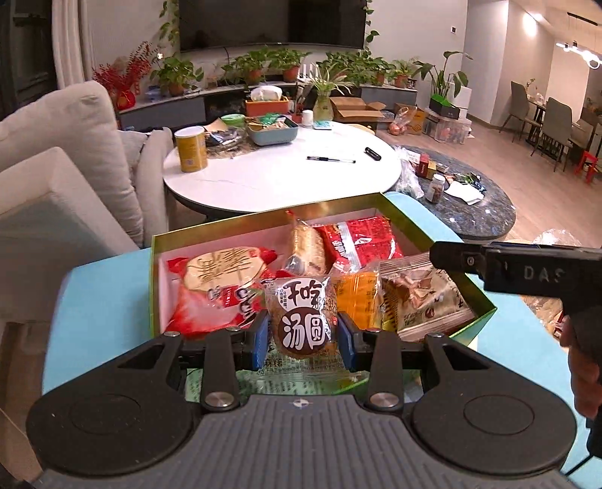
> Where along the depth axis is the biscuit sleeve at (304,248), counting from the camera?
about 260 millimetres
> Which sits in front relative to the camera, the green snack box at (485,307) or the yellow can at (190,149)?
the green snack box
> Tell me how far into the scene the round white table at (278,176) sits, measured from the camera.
about 699 millimetres
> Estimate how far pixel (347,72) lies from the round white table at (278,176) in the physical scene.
about 1940 millimetres
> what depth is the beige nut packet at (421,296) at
about 213 millimetres
